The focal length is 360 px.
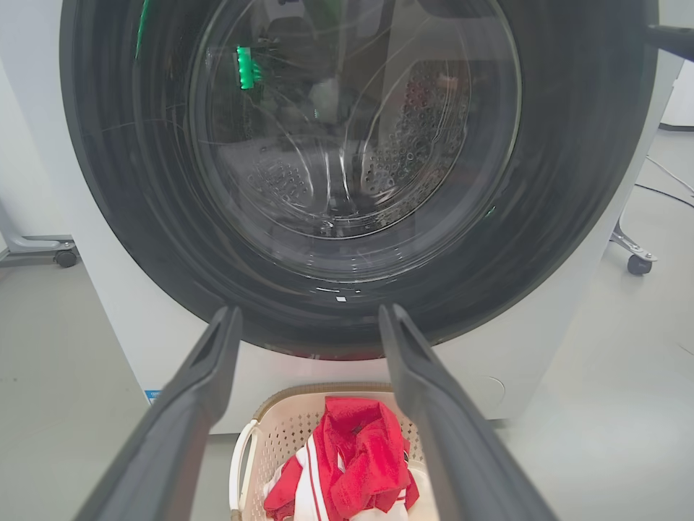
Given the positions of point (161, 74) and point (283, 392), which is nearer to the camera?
point (161, 74)

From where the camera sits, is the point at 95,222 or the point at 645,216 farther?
the point at 645,216

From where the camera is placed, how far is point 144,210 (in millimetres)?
278

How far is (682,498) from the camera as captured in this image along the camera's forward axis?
48.2 centimetres

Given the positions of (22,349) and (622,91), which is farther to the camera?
(22,349)

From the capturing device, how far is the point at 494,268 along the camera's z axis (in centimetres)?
33.9

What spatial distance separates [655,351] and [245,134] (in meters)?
0.847

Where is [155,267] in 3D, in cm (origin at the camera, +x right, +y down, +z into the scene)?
(-17.5, 0.7, 30.4)

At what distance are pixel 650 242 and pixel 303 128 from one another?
45.94 inches

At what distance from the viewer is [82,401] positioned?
0.546 meters

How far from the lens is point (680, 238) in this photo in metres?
1.090

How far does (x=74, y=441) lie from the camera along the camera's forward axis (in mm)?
490

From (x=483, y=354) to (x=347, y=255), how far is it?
0.709 ft

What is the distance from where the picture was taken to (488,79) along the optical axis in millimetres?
294

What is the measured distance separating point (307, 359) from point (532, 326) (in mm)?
266

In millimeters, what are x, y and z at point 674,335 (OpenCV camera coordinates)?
(661, 151, 760)

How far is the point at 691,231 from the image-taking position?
1127 mm

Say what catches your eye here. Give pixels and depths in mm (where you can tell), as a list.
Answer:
- wheeled white panel (65, 257): 847 mm
- white washing machine (131, 325): 375 mm
- caster wheel (639, 264): 937 mm
- washing machine door (347, 144)
